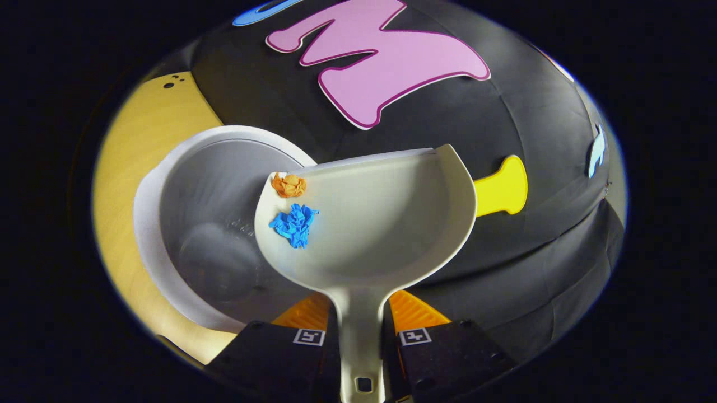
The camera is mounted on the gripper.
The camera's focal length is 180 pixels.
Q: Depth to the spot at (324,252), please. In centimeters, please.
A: 15.9 cm
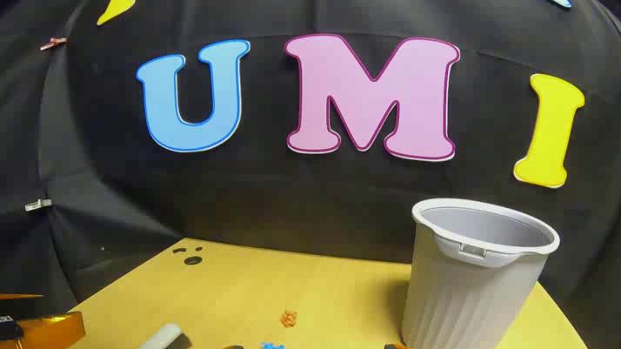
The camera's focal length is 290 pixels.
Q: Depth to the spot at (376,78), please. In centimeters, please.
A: 54.3 cm
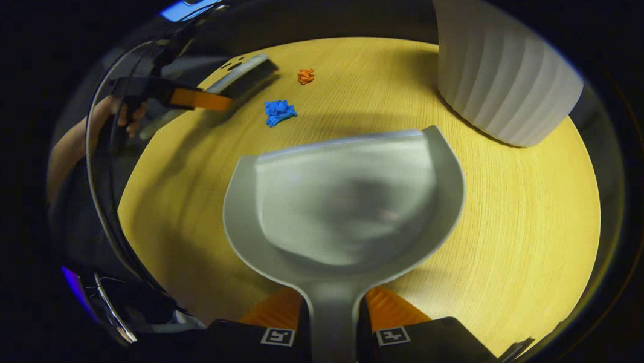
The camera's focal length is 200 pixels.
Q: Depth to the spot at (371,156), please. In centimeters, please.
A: 16.8 cm
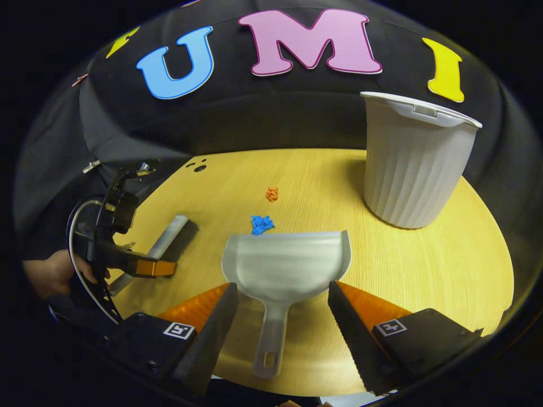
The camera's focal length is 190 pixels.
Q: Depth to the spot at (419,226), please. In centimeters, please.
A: 24.7 cm
